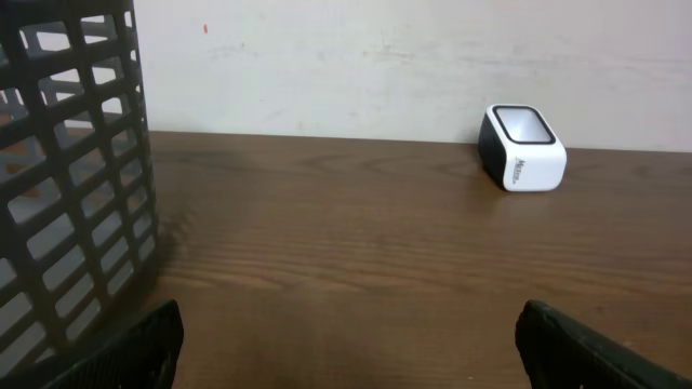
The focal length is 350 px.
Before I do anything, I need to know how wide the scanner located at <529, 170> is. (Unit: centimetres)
11.4
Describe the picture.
A small white and black box-shaped device sits on a brown wood-grain surface against a white wall, with a dark lattice-sided container at the left and two dark gripper fingers at the bottom.
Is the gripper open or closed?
The gripper is open.
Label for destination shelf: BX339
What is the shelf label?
BX339
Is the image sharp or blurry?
Fairly sharp
